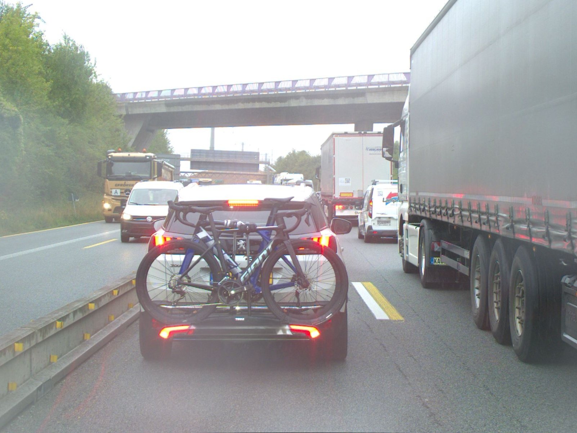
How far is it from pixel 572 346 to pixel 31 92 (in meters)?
56.9

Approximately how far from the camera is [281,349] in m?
9.45

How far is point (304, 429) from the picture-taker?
8460 mm

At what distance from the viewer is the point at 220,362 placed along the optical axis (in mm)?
9460

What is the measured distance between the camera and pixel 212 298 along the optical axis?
10120mm

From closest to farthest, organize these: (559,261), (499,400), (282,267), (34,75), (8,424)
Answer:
1. (8,424)
2. (559,261)
3. (499,400)
4. (282,267)
5. (34,75)

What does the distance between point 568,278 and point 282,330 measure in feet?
7.80

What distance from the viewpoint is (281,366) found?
31.1 feet

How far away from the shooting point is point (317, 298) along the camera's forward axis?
9641 mm

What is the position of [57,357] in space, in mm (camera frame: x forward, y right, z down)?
(9527, -1777, 1075)

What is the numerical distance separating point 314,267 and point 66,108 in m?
61.3

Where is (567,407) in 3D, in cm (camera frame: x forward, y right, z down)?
(808, 183, 124)

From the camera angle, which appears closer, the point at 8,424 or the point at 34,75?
the point at 8,424

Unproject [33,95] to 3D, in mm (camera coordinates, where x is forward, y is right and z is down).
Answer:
(62602, -12890, -6086)

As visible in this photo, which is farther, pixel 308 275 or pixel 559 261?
pixel 308 275

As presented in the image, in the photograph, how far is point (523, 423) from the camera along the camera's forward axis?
8133mm

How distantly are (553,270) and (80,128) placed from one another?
66.6 m

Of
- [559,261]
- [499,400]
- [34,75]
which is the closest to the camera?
[559,261]

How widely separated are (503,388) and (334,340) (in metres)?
1.49

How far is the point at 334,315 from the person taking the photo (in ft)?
31.7

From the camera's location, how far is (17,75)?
65618 mm

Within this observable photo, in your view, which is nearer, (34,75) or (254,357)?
(254,357)

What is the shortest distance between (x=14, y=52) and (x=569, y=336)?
6182 cm
